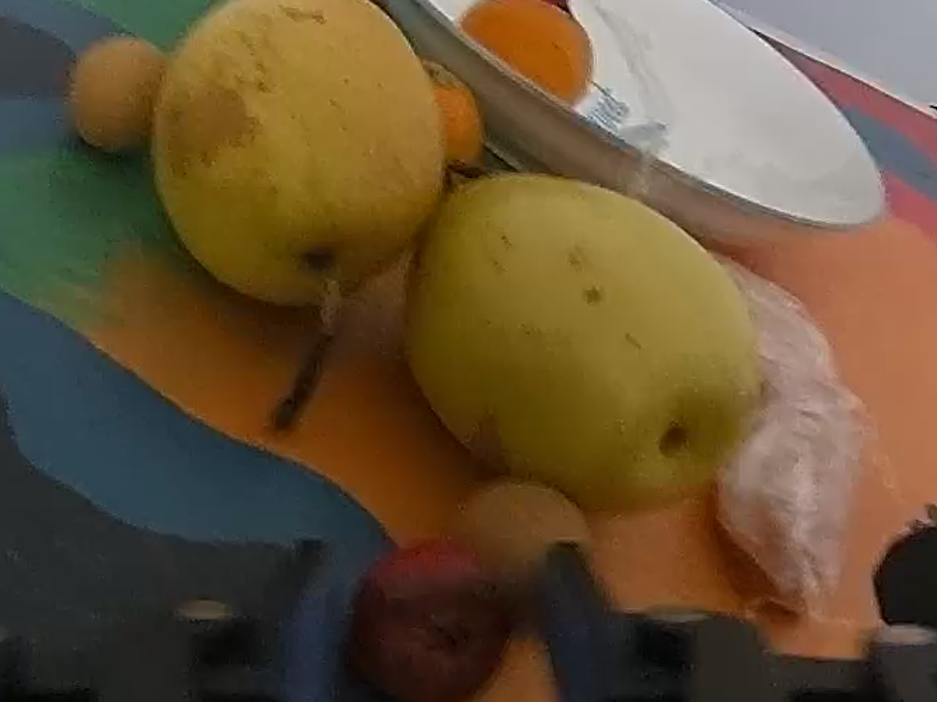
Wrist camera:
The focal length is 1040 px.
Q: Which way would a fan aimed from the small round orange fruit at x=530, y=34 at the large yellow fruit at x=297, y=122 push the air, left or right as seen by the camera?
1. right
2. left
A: 2
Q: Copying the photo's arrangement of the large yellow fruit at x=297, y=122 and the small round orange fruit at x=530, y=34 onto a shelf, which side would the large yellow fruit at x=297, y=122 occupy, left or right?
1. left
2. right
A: 1
